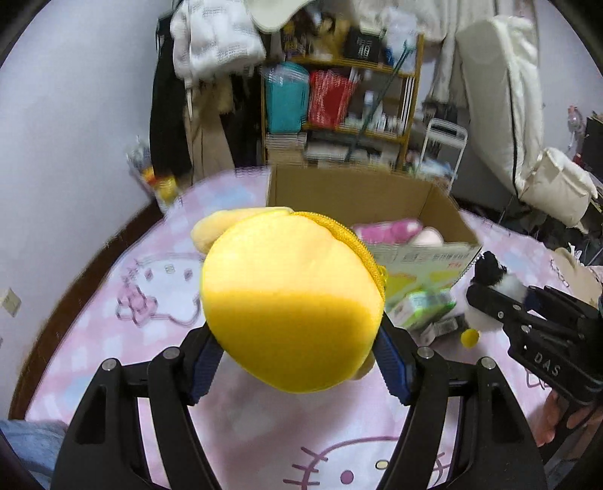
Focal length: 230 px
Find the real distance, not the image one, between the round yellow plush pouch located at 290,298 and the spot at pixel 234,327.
2.6 centimetres

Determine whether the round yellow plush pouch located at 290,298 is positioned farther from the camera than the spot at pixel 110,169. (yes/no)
no

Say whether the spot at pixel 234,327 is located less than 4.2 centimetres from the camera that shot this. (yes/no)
no

